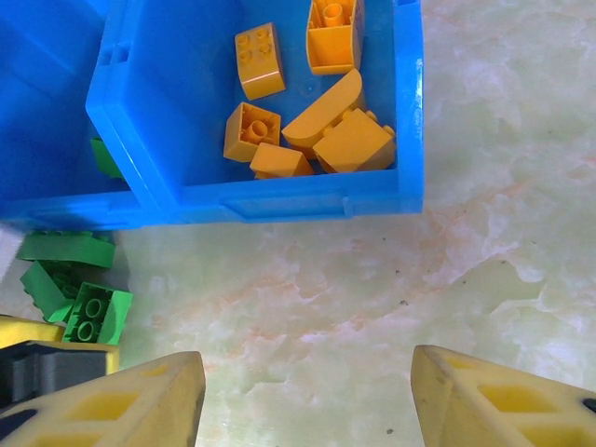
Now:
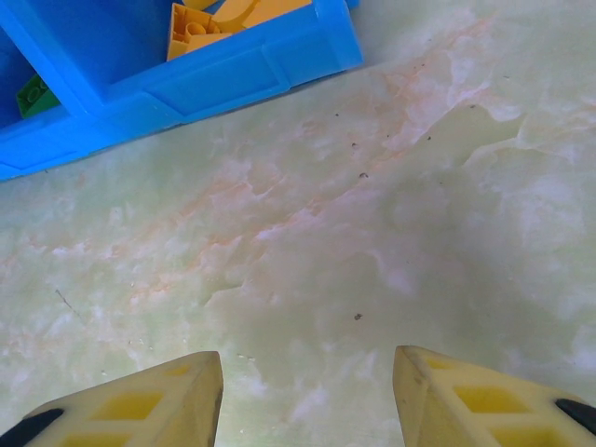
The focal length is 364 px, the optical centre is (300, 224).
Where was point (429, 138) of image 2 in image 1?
[464, 282]
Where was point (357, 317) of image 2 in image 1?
[389, 431]
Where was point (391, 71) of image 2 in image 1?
[436, 210]
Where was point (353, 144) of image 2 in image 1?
[397, 271]
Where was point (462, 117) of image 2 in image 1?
[494, 270]
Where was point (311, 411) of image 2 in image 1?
out of view
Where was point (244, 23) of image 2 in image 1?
[315, 148]
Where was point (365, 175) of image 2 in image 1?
[405, 303]
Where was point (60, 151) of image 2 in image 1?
[114, 222]
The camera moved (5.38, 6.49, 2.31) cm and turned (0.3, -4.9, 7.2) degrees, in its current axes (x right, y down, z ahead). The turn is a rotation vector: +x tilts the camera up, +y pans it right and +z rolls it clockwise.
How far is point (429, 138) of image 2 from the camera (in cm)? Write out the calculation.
In image 1: (464, 282)
Lens distortion: small
Without the rotation = (464, 282) rotated by (-0.3, 4.9, -7.2) degrees = (510, 263)
Shift in y = 263 - 138 = 125 px
Pixels from centre = 263 - 224 = 39 px
Depth = (focal length * move down - pixels from centre * move ahead) / shift = (364 * 6.49 - 39 * 2.31) / 125 = (2362.36 - 90.09) / 125 = 2272.27 / 125 = 18.2 cm
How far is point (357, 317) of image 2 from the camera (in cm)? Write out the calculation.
In image 1: (389, 431)
Lens distortion: small
Without the rotation = (389, 431) rotated by (-0.3, 4.9, -7.2) degrees = (450, 424)
Shift in y = 424 - 317 = 107 px
Pixels from centre = 424 - 224 = 200 px
Depth = (focal length * move down - pixels from centre * move ahead) / shift = (364 * 6.49 - 200 * 2.31) / 107 = (2362.36 - 462) / 107 = 1900.36 / 107 = 17.8 cm
